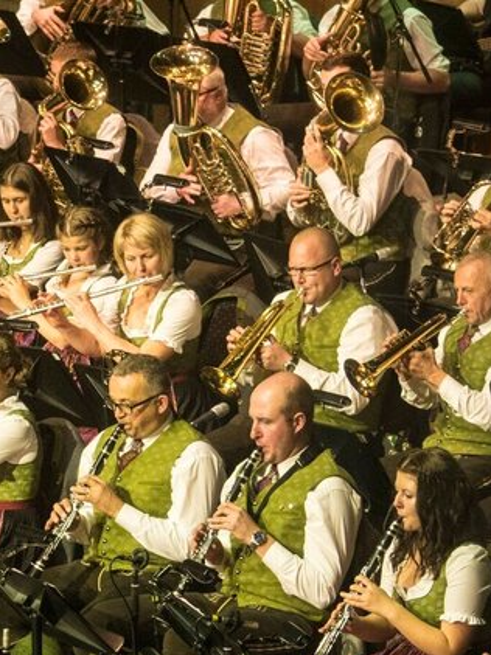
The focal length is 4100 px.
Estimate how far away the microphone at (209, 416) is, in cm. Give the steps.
Opposite edges: (195, 428), (231, 404)
Real span parallel to the image plane ≈ 14.2 cm
Span in the image = √((231 - 195)² + (428 - 404)²) = 43 px
Distance from the camera = focal length × real span / span in the image = 4100 × 14.2 / 43 = 1354.0 cm
